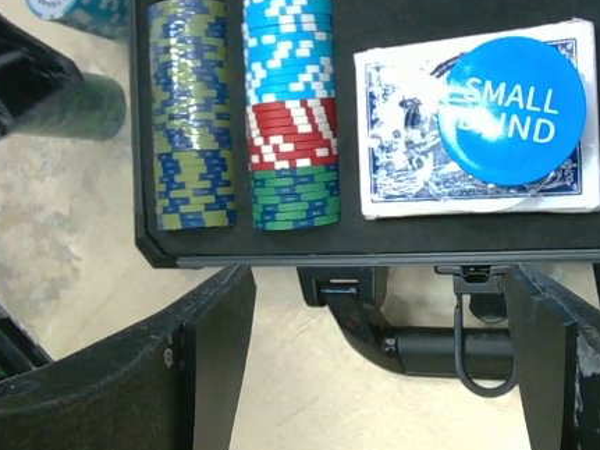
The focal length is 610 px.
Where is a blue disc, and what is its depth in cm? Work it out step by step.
Position in the image: (511, 116)
Edges: (490, 183), (535, 41)
Size in the image = √((535 − 490)² + (183 − 41)²) = 149 px
Actual size ≈ 4.9 cm
Distance from the camera = focal length × actual size ÷ size in the image = 610 × 4.9 ÷ 149 = 20.1 cm
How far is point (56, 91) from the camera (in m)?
0.27
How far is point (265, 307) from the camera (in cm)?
32.4
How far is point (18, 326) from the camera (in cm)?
40.2
